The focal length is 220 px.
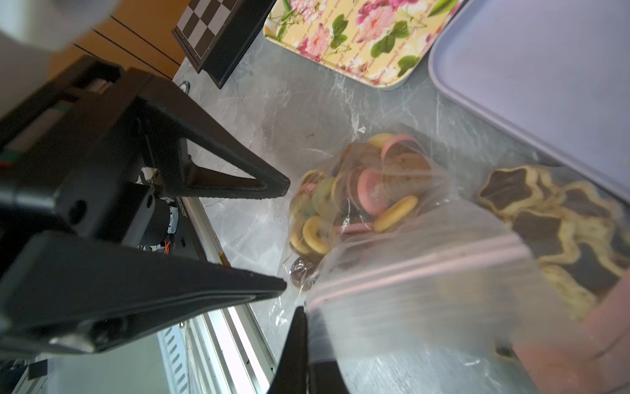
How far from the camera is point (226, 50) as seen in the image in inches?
12.45

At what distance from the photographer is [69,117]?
7.9 cm

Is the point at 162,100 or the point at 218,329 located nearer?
the point at 162,100

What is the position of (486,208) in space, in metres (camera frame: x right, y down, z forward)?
(0.110, 0.009, 0.136)

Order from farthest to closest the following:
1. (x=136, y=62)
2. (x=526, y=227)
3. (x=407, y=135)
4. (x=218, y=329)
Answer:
(x=136, y=62) → (x=218, y=329) → (x=407, y=135) → (x=526, y=227)

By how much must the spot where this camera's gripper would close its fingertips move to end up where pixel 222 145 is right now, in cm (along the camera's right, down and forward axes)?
(-4.5, -7.3, 2.0)

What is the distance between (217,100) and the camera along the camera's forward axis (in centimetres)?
34.0

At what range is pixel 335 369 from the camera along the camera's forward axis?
62 mm

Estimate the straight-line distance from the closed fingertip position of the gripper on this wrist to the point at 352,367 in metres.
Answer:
0.110

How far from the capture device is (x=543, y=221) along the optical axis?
11.3 centimetres

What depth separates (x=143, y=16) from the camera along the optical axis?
0.414m

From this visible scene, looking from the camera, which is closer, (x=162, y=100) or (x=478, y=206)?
(x=162, y=100)

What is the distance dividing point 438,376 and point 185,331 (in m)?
0.273

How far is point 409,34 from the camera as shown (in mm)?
198

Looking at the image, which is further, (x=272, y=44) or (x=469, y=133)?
(x=272, y=44)

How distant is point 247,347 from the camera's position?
22.2 cm

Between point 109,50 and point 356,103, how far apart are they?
1.630 ft

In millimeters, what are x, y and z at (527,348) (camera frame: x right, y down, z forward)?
(110, 73, 111)

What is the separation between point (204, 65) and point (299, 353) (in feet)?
1.169

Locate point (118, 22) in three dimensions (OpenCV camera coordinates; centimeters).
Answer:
(-34.6, -28.8, 40.1)

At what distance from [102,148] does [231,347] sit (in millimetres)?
225

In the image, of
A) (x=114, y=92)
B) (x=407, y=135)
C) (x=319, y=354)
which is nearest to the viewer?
(x=319, y=354)

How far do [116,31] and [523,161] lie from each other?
0.616 metres

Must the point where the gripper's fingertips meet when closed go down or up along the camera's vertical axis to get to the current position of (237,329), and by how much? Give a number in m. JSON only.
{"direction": "down", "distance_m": 0.085}

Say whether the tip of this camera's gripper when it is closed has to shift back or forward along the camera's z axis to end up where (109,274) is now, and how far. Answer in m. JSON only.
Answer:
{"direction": "back", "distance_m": 0.033}

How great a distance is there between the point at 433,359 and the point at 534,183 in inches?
4.63

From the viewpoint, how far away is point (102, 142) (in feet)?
0.262
